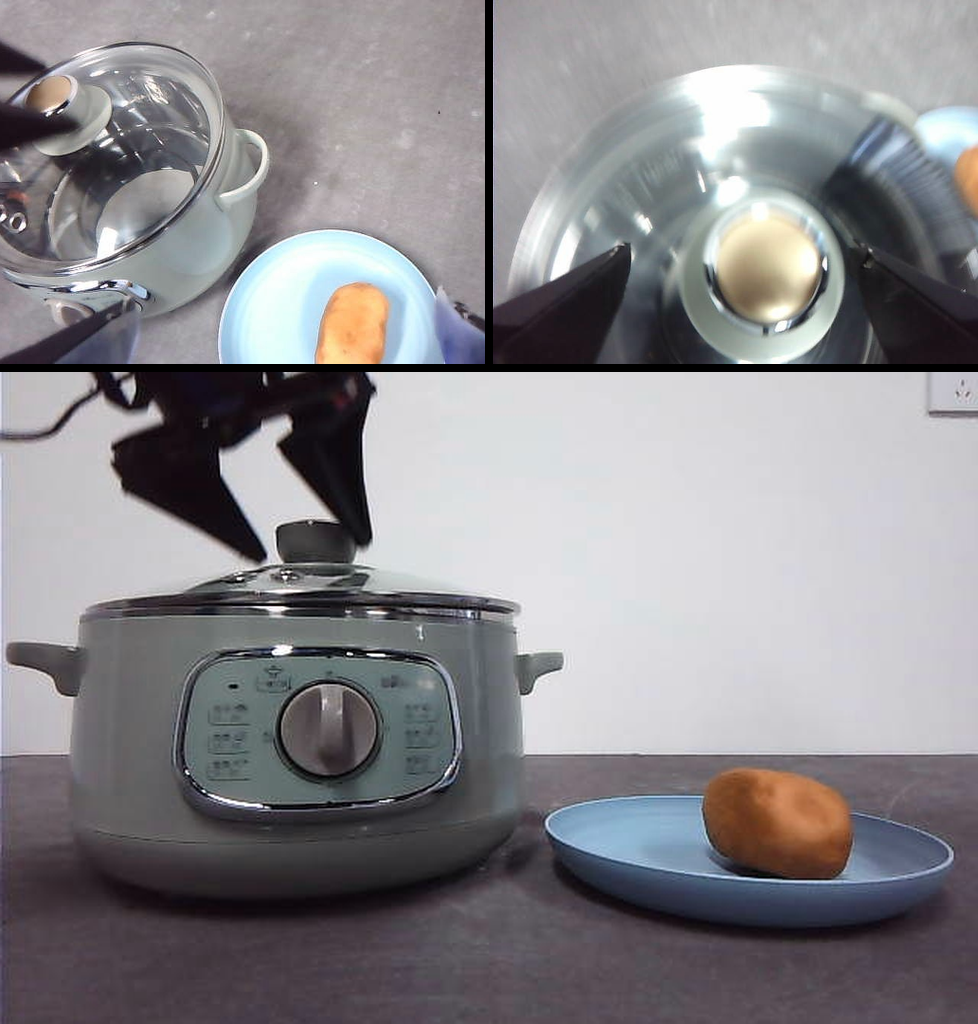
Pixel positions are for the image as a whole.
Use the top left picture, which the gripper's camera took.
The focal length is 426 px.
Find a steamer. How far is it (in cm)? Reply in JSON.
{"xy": [217, 238], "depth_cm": 37.7}
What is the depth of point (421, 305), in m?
0.391
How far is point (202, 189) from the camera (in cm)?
33.5
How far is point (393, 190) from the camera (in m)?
0.463
